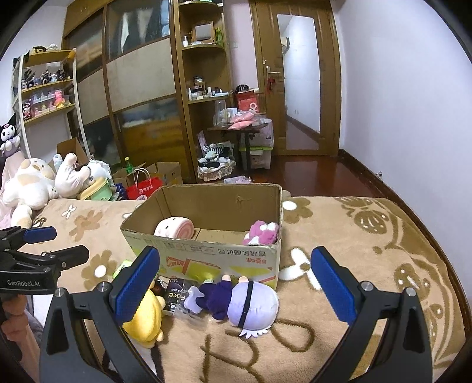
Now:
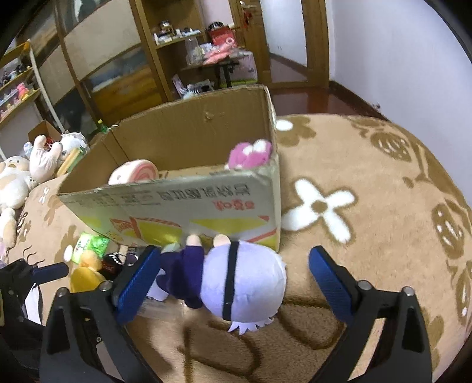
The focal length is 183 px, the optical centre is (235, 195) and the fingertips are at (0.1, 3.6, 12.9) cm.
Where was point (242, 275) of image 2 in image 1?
[255, 299]
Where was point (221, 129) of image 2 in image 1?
[245, 208]
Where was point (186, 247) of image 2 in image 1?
[222, 281]
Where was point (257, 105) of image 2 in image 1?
[272, 198]
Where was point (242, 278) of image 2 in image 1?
[254, 299]
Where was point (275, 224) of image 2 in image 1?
[275, 274]
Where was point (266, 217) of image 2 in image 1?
[271, 268]
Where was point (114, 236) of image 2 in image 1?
[161, 269]
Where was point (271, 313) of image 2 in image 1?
[267, 326]
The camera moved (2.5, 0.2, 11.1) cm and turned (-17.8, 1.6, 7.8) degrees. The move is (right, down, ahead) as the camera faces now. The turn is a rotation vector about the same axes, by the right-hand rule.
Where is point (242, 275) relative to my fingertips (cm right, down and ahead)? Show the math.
Match in image 1: (255, 299)
Lens distortion: too large to triangulate
Depth ≈ 11.3 cm
Right of the camera ≈ 0.5 cm
Down from the camera ≈ 5.3 cm
From the fingertips = (right, down, depth) - fingertips = (0.5, 5.3, 11.3) - (0.1, 3.6, 12.9) = (0.4, 1.7, -1.6) cm
Would closing now pinch that exact spot? maybe
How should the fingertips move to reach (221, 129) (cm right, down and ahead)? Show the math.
Match in image 1: (245, 208)
Lens distortion: too large to triangulate
Depth ≈ 22.0 cm
Right of the camera ≈ -1.7 cm
Down from the camera ≈ -8.4 cm
From the fingertips = (right, down, depth) - fingertips = (-1.7, -8.4, 22.0) - (0.1, 3.6, 12.9) = (-1.8, -12.0, 9.1) cm
Would closing now pinch that exact spot? no
